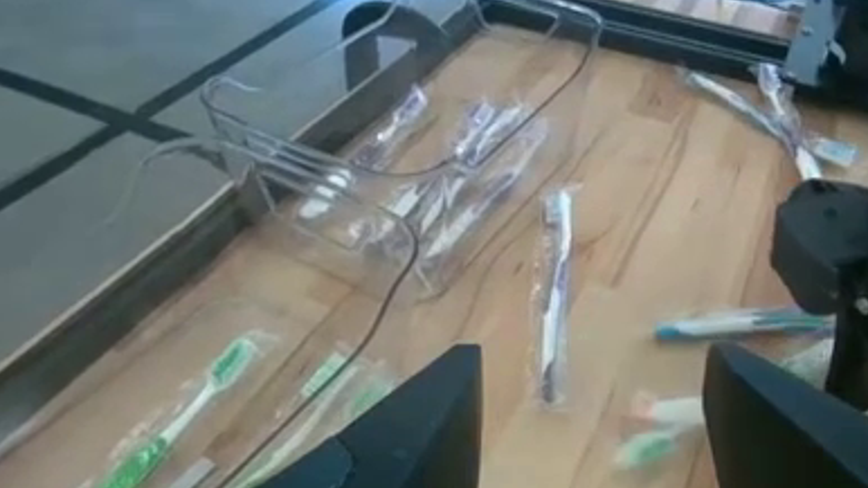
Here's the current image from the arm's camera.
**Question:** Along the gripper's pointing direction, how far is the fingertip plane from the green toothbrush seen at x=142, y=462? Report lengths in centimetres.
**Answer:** 19.8

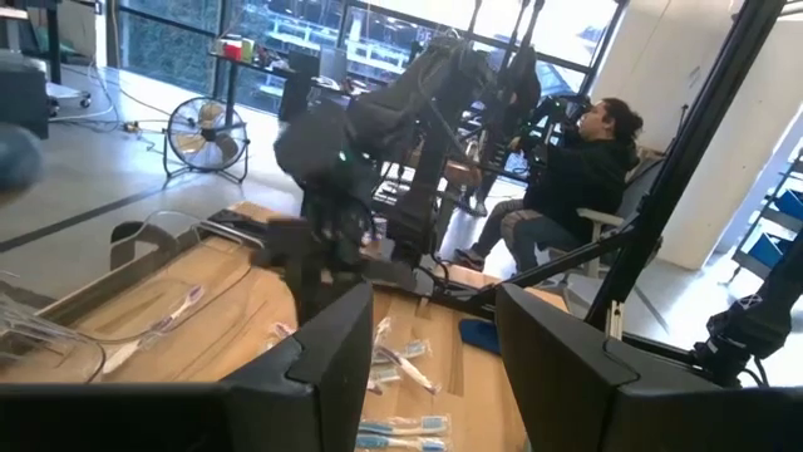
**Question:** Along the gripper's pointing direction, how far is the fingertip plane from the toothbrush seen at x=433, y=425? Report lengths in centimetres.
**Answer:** 28.0

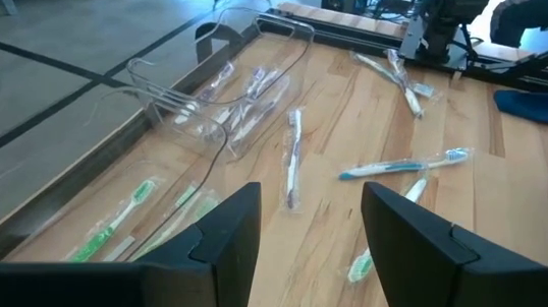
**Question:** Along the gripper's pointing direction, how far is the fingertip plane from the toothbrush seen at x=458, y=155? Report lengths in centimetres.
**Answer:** 33.5

